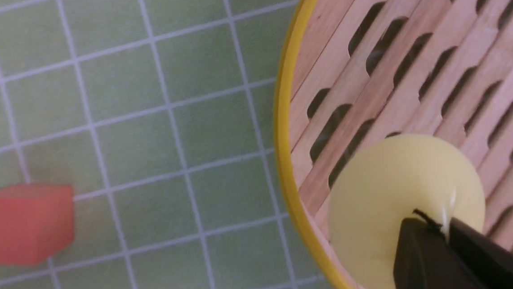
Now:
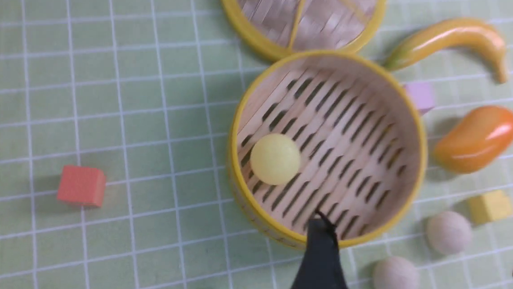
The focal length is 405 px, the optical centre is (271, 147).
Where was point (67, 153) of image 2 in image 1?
[2, 148]
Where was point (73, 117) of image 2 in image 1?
out of view
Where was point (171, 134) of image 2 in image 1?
[172, 92]
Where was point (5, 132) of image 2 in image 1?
out of view
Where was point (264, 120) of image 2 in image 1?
[354, 49]
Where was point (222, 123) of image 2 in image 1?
[268, 58]
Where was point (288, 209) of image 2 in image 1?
hidden
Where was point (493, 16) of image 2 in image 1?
out of view
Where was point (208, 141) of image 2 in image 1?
[244, 98]
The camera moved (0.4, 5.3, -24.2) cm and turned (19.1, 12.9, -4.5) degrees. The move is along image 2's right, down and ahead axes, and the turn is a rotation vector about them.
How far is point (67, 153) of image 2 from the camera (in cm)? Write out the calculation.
Match in image 1: (2, 148)
Lens distortion: small
Without the rotation = (2, 148) rotated by (-19.1, -12.9, 4.5) degrees = (-183, 272)
Shift in x = -183 - 67 = -250 px
Pixels from centre = -183 - 271 = -454 px
Depth = (focal length * move right - pixels from centre * move ahead) / shift = (405 * 0.4 - (-454) * (-24.2)) / (-250) = (162 - 10986.8) / (-250) = -10824.8 / (-250) = 43.3 cm
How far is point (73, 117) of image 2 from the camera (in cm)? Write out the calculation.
Match in image 1: out of view, so can't triangulate
Estimated depth ≈ 44.2 cm
